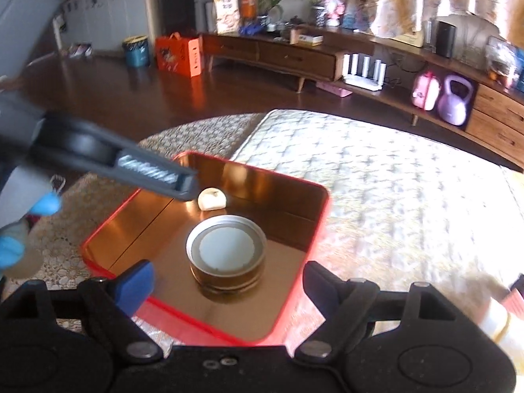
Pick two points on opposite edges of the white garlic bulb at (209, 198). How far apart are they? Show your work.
Actual size ≈ 3.3 cm
Endpoints: (197, 200), (225, 197)
Size in the image = √((225 − 197)² + (200 − 197)²) = 28 px
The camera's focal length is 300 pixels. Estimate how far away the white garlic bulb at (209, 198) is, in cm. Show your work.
Distance from the camera = focal length × actual size ÷ size in the image = 300 × 3.3 ÷ 28 = 35.4 cm
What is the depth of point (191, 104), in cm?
181.9
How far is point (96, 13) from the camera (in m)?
2.931
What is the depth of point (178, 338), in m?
0.229
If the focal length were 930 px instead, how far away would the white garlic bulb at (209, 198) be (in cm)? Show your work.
Distance from the camera = focal length × actual size ÷ size in the image = 930 × 3.3 ÷ 28 = 109.6 cm
